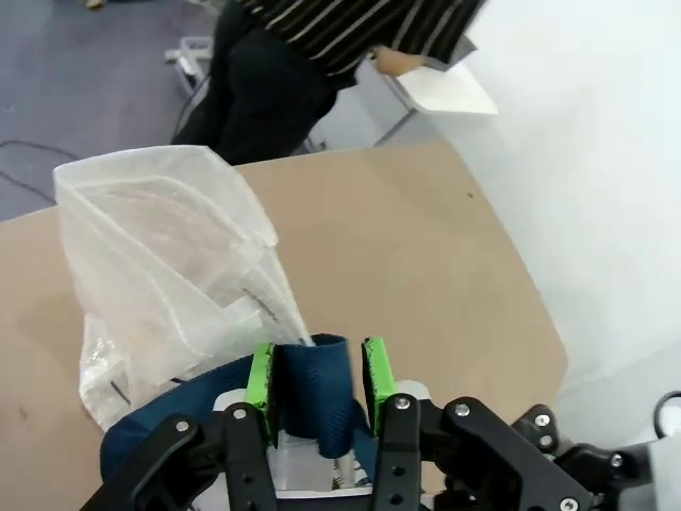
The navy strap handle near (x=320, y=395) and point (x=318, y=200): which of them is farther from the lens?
point (x=318, y=200)
